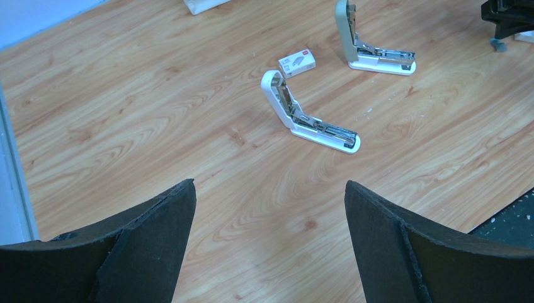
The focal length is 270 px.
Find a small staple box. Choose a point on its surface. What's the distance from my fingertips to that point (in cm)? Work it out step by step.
Where the fingertips would meet: at (269, 186), depth ≈ 14.9 cm
Small staple box: at (299, 62), depth ≈ 44.4 cm
Forward = object depth − fingertip depth = 44.4 − 14.9 = 29.5 cm
Right of the fingertips ≈ 4.6 cm
Down from the fingertips ≈ -16.6 cm
Straight-line distance = √(forward² + right² + down²) = √(29.5² + 4.6² + (-16.6)²) = 34.2 cm
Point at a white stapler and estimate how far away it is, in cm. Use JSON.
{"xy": [308, 127], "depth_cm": 39.0}
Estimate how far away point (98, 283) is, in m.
0.064
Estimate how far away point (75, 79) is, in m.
0.490
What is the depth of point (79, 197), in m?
0.410
